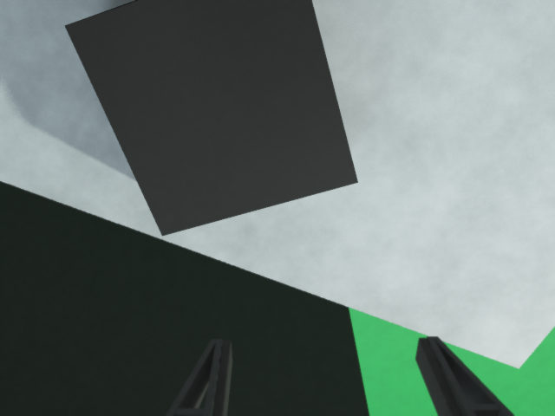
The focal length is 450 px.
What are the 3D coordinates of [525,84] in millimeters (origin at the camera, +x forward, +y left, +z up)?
(405, -222, 111)

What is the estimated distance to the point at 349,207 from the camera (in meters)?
0.46

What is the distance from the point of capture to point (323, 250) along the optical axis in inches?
18.92

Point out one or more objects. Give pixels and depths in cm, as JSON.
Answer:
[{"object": "box", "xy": [217, 104], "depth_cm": 34.9}]

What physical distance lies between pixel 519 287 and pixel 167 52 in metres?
0.43

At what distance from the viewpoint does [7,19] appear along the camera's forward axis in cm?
39.4

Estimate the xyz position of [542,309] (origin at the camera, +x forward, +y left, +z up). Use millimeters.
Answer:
(505, -295, -113)

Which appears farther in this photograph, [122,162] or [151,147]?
[122,162]

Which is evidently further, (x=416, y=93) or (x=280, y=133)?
(x=416, y=93)

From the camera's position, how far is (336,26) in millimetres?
389

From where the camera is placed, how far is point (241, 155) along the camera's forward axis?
1.200 ft

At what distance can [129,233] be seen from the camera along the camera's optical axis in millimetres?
1068

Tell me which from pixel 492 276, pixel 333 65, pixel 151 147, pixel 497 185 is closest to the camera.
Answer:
pixel 151 147

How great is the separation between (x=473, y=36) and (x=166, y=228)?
1.026 feet

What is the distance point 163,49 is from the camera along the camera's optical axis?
13.14 inches

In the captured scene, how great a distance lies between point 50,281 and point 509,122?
2.588 feet

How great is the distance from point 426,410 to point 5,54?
1803mm

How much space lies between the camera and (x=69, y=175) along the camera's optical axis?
45.2 cm
